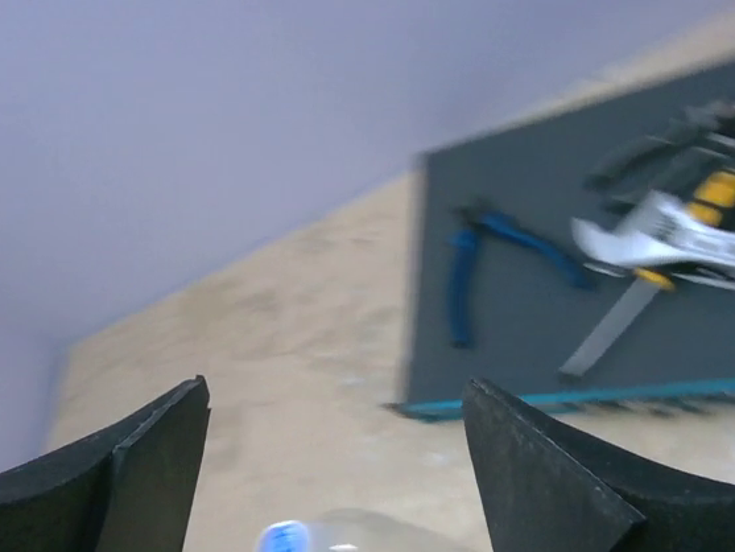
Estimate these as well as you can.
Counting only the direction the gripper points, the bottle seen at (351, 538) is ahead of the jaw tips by 12.5 cm.
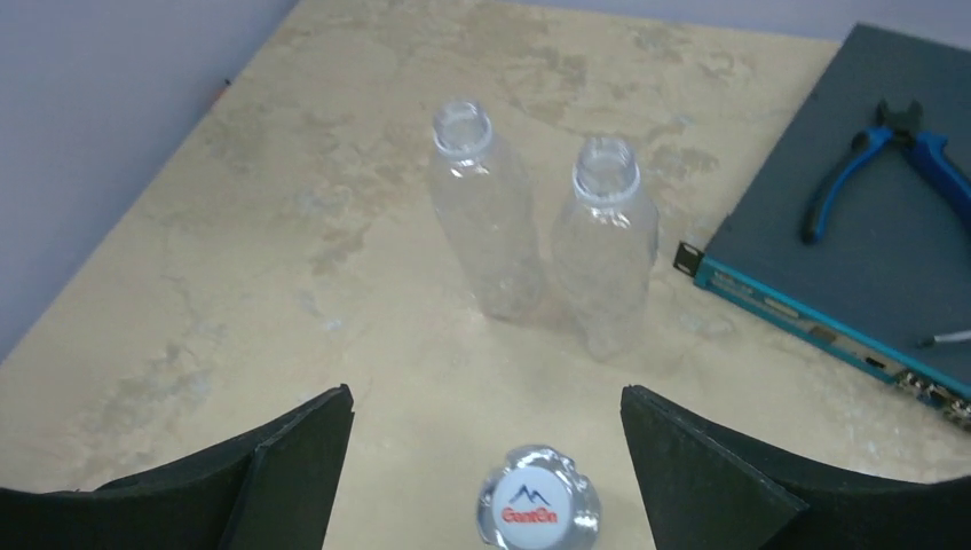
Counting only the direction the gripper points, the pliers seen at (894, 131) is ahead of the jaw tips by 26.4 cm.
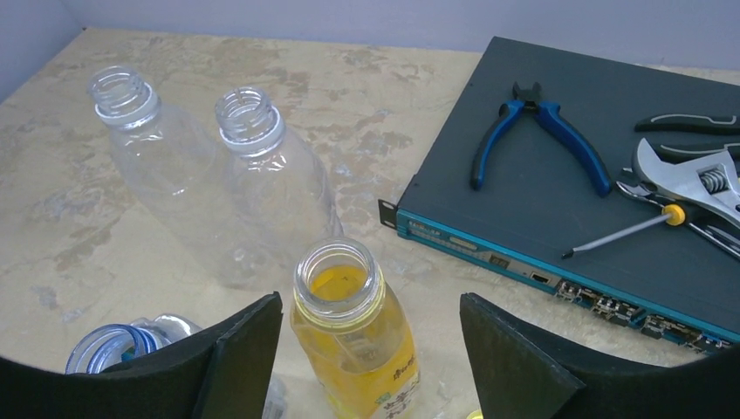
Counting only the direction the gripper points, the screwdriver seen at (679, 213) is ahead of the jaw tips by 12.9 cm.
